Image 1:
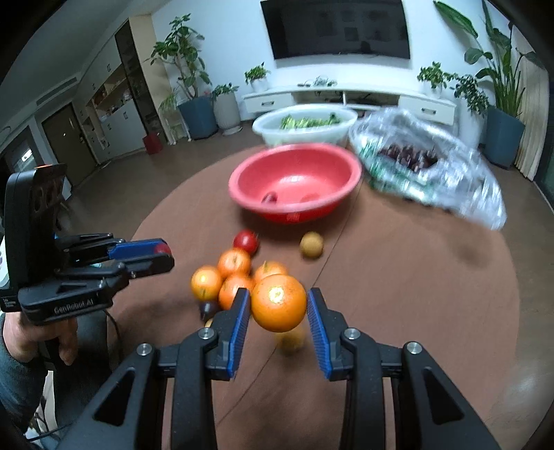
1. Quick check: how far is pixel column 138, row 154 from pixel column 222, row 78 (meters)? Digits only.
2.15
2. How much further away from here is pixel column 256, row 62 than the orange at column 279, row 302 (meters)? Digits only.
1.54
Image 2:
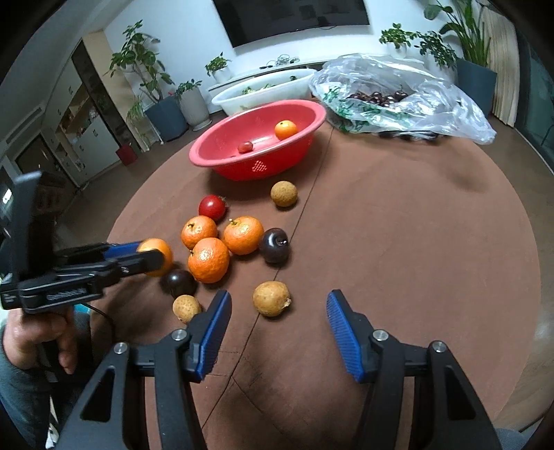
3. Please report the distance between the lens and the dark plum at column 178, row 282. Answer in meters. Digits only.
0.17
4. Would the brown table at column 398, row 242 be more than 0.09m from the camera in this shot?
yes
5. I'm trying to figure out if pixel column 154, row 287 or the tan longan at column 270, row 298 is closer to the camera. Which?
tan longan at column 270, row 298
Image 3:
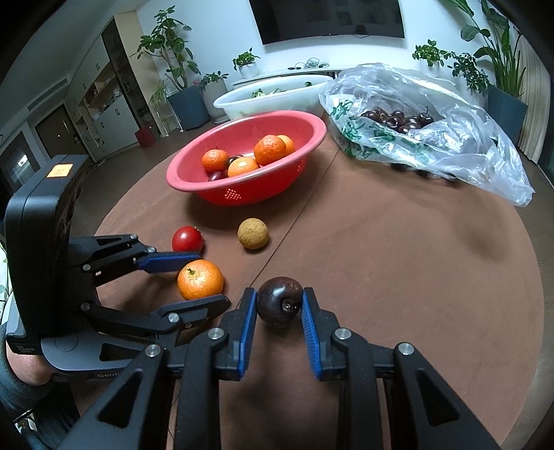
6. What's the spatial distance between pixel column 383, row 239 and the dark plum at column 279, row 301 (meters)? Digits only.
0.11
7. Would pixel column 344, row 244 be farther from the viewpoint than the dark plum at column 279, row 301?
yes
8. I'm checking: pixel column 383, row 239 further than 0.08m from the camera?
yes
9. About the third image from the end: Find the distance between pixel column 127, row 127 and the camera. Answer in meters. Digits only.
2.62
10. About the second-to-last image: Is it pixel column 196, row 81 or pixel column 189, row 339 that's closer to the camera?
pixel column 189, row 339
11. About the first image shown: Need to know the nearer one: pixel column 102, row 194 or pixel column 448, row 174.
pixel column 448, row 174
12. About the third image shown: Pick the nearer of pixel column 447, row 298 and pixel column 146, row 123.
pixel column 447, row 298
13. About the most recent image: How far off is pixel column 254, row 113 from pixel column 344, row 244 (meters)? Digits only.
0.26
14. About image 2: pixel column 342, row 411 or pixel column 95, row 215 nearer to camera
pixel column 342, row 411
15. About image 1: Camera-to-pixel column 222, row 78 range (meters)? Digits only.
1.84
